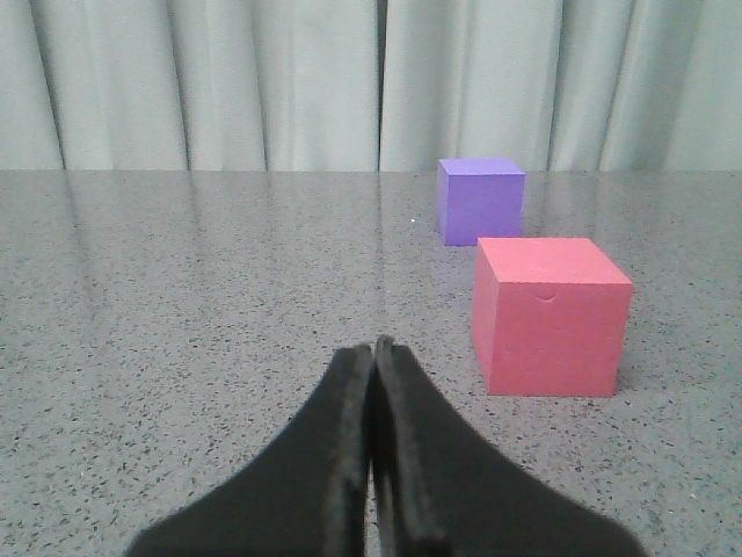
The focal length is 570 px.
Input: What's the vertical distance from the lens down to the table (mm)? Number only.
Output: 164
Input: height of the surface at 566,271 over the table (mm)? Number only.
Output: 60
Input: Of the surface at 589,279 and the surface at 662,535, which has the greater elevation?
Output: surface at 589,279
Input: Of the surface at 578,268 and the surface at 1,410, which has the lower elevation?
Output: surface at 1,410
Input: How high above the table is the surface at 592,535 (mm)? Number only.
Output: 115
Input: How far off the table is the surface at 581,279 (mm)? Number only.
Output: 60
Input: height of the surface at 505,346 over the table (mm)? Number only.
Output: 27
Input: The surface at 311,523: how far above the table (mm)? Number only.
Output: 115
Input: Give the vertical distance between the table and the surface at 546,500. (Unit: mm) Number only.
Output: 113
